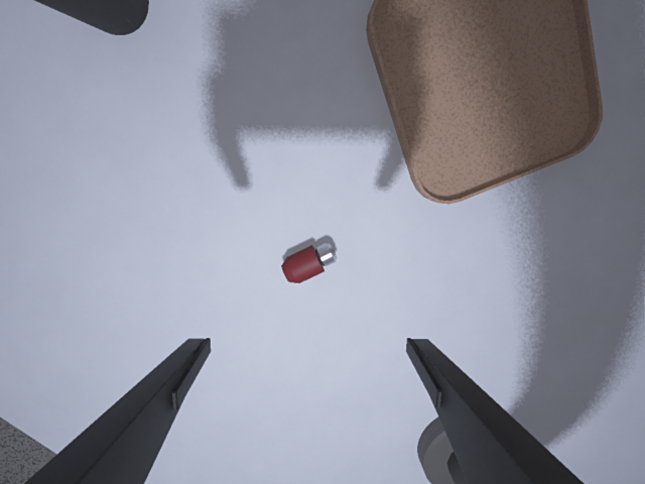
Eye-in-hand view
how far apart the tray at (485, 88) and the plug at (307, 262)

The segment joining the tray at (485, 88) and the plug at (307, 262) has a length of 19.2 centimetres.

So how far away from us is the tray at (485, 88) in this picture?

The distance between the camera and the tray at (485, 88) comes out to 24.9 centimetres.

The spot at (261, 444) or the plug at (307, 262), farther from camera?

Of the spot at (261, 444) and the plug at (307, 262), the camera is farther from the spot at (261, 444).

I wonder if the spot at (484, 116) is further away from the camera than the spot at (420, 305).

Nope.

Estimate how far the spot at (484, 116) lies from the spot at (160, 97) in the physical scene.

The spot at (160, 97) and the spot at (484, 116) are 24.7 centimetres apart.

